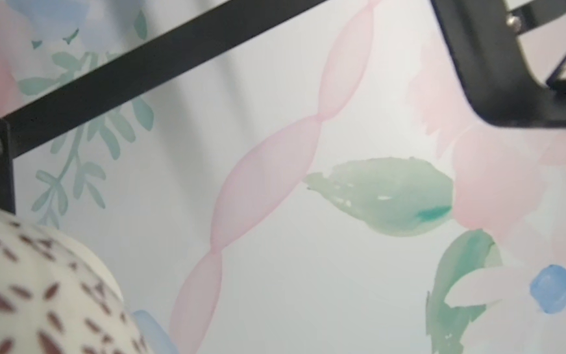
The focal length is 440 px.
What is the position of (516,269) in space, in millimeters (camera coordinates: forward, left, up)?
(319, -139, -55)

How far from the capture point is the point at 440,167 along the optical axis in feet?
0.966

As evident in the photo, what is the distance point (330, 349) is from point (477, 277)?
101 millimetres

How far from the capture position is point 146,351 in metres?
0.075

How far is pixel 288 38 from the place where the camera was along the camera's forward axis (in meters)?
0.258

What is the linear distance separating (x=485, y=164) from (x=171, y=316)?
20.9 cm

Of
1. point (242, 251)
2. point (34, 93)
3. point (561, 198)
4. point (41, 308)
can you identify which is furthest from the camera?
point (561, 198)

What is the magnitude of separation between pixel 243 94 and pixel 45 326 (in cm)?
21.1

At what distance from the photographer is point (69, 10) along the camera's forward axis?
22.1cm

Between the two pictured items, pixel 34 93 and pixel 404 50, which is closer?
pixel 34 93

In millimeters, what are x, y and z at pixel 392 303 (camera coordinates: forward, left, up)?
(301, -64, -76)

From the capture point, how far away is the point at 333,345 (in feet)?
0.969

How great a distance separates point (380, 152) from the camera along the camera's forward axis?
0.929 ft

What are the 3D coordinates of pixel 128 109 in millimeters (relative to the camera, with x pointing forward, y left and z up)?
(238, 89, 36)

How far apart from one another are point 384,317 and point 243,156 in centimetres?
13.4

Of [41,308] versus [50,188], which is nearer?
[41,308]

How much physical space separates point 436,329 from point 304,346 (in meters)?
0.086

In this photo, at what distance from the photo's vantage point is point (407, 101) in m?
0.282

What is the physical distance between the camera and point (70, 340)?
0.187 ft

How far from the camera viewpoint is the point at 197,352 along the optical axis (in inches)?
10.70

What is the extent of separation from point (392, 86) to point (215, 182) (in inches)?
4.54

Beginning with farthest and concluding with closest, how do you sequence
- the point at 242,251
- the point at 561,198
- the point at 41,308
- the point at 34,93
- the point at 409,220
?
the point at 561,198 > the point at 409,220 > the point at 242,251 > the point at 34,93 > the point at 41,308

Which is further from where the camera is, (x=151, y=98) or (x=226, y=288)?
(x=226, y=288)
